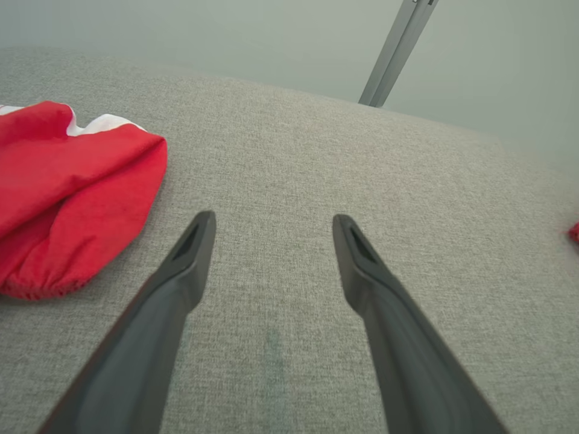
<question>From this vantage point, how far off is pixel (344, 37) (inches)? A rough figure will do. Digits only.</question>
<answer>22</answer>
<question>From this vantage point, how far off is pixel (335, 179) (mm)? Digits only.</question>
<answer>245</answer>
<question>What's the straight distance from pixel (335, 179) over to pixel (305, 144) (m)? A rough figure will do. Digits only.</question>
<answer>0.05</answer>
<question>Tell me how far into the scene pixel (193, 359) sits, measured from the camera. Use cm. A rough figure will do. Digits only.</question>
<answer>13</answer>
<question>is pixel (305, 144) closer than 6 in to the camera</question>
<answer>no</answer>
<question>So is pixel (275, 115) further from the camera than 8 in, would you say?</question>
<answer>yes</answer>
